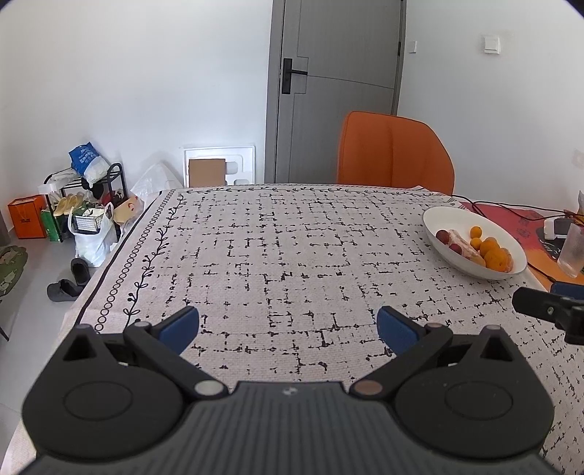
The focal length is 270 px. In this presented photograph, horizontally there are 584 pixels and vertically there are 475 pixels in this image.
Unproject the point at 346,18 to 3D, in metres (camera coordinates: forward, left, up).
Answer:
(1.246, -0.362, 1.426)

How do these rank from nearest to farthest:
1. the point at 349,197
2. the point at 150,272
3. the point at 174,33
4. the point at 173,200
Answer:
1. the point at 150,272
2. the point at 173,200
3. the point at 349,197
4. the point at 174,33

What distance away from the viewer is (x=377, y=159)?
0.825 m

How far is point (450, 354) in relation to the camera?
0.078m

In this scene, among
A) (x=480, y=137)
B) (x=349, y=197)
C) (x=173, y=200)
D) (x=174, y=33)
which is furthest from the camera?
(x=174, y=33)

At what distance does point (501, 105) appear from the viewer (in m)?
0.764

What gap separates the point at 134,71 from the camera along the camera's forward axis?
1.252 metres

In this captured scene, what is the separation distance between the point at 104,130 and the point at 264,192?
1.636 m

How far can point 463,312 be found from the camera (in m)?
0.279

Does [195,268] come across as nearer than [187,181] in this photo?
Yes

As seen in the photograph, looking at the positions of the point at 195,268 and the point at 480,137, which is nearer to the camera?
the point at 195,268

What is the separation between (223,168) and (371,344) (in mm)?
1608

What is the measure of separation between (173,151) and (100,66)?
2.810ft

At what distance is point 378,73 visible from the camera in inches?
57.94

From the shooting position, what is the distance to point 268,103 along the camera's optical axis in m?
1.516

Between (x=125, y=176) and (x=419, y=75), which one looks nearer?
(x=419, y=75)

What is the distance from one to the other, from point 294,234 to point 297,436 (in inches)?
14.13

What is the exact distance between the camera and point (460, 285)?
1.054 ft

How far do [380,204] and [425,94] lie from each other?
1.284 metres

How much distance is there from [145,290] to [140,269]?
4.3cm

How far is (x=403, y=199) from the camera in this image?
0.554 meters

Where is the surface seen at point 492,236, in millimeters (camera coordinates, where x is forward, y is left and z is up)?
(406, -381, 15)

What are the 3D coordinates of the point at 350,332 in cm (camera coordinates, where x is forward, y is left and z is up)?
(25.7, -6.1, -8.8)
